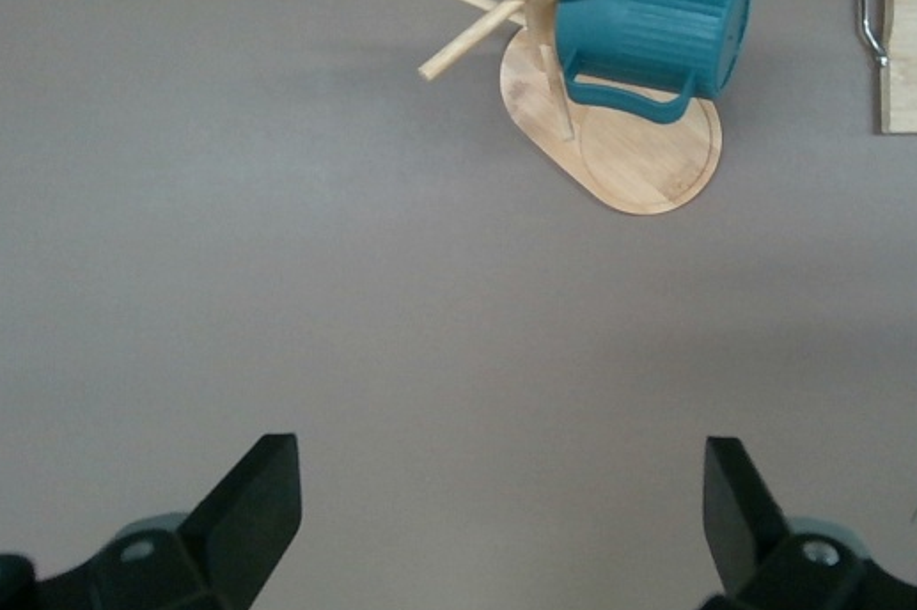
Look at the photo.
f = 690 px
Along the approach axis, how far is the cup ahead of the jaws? Approximately 8.9in.
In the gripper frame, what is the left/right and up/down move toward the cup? Right 2.7in; up 6.0in.
